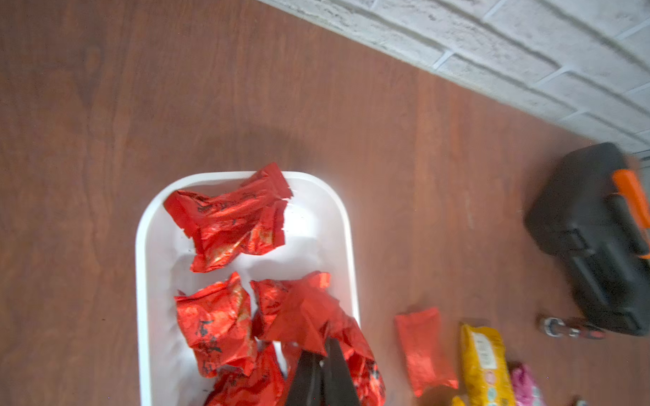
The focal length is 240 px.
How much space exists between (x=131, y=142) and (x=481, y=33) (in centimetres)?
43.0

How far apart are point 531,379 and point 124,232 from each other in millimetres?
524

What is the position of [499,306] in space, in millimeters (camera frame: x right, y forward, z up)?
(256, 348, -144)

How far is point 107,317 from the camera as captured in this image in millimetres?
210

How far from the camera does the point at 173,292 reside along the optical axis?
21.2cm

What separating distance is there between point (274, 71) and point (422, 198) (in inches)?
9.61

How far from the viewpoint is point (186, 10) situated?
10.38 inches

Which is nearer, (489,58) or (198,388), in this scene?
(198,388)

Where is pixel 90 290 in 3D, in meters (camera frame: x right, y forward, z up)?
(-0.208, 0.208, -0.073)

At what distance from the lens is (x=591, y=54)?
0.324 metres

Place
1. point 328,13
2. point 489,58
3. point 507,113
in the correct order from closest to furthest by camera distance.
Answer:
point 328,13 < point 489,58 < point 507,113

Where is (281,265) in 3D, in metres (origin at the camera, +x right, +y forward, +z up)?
(-0.047, 0.257, -0.064)

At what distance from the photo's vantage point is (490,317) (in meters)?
0.341

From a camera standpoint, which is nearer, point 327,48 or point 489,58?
point 327,48

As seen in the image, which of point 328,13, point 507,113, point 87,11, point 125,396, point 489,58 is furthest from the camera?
point 507,113

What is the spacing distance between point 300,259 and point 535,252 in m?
0.388

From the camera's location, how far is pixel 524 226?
38.3cm

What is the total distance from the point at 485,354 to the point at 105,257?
435mm

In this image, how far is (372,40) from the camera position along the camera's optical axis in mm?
339

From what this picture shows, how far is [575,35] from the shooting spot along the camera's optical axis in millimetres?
303

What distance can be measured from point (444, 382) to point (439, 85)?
38.1cm

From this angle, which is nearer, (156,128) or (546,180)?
(156,128)

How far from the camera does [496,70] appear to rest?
0.363 meters
